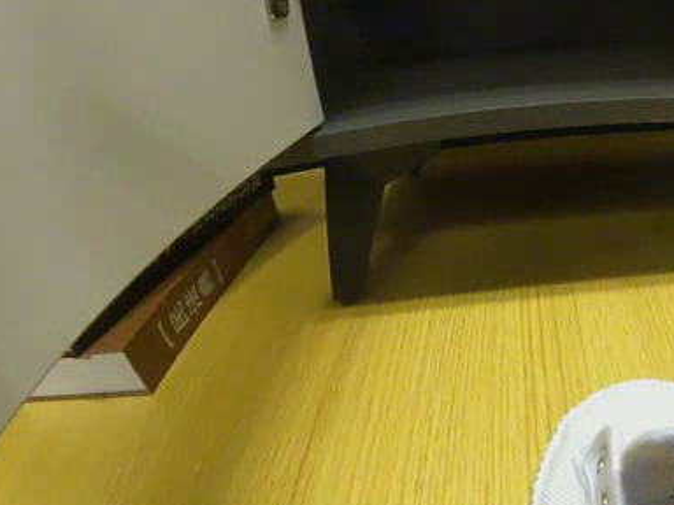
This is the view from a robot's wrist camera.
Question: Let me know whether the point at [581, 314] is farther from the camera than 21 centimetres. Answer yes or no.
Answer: Yes.

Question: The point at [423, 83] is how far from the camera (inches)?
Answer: 14.4 inches or so.

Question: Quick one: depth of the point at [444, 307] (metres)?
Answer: It's 0.326 metres away.

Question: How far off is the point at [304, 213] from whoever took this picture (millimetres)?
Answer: Approximately 544 millimetres.

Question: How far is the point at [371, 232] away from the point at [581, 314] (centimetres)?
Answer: roughly 13.9 centimetres

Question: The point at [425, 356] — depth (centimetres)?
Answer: Roughly 28.9 centimetres from the viewpoint.

